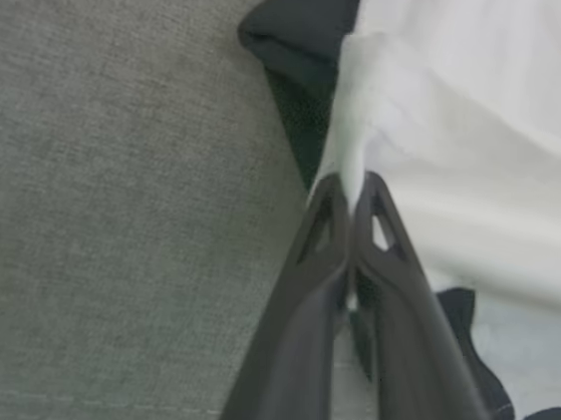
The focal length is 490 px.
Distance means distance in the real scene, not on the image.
The Euclidean distance from the spot at pixel 461,17 to the spot at pixel 355,9 measures 3.9 cm.
The Euclidean distance from the spot at pixel 470,110 to the spot at pixel 236,78 measures 7.2 cm.
The spot at pixel 208,155 appears at a camera distance of 14.3 cm.
Seen from the camera, the spot at pixel 448,118 lies at a depth of 14.3 cm.
The estimated depth of the spot at pixel 461,17 from the camera is 15.3 cm.
Of the two, the spot at pixel 522,193 and the spot at pixel 355,9, the one nearest the camera is the spot at pixel 355,9.
The Euclidean distance from the spot at pixel 208,155 to the spot at pixel 448,118 measures 7.2 cm.
